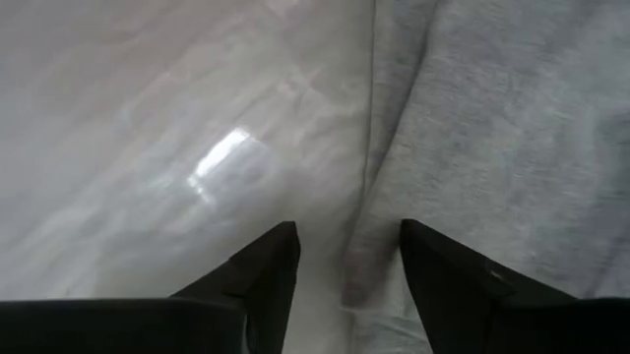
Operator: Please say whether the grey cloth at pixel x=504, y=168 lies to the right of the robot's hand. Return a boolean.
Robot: True
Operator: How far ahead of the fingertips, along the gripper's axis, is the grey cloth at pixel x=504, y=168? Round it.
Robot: 3 centimetres
